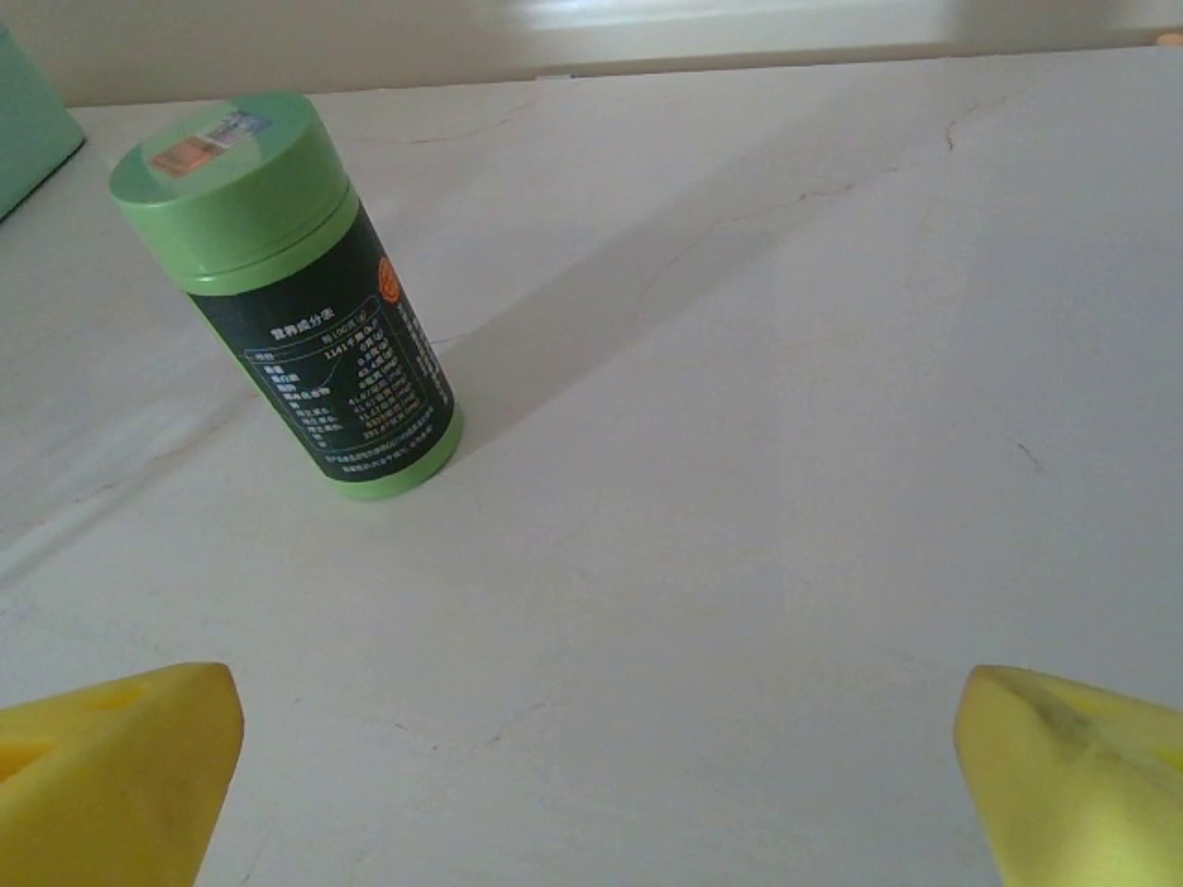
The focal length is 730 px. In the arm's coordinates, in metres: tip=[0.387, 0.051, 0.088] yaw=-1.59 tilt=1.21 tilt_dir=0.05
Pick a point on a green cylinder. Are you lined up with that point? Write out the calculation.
Green cylinder: at (241, 198)
Where the gripper would land if lowered vertically: (661, 847)
Gap right in the picture ≈ -0.072 m
Gap up in the picture ≈ 0.103 m
Picture right, in the arm's axes = (cos(yaw), sin(yaw)) = (cos(-1.59), sin(-1.59)) = (-0.019, -1.000)
Picture up, in the arm's axes = (-sin(yaw), cos(yaw)) = (1.000, -0.019)
Move = gap right × picture right + gap up × picture up = -0.072 × (-0.019, -1.000) + 0.103 × (1.000, -0.019) = (0.104, 0.070) m
New position = tip + move = (0.387, 0.051) + (0.104, 0.070) = (0.491, 0.121) m
Length of the move = √(0.104² + 0.070²) = 0.125 m
Lined up (within 0.02 m)? 0.125 ≥ 0.02, so no
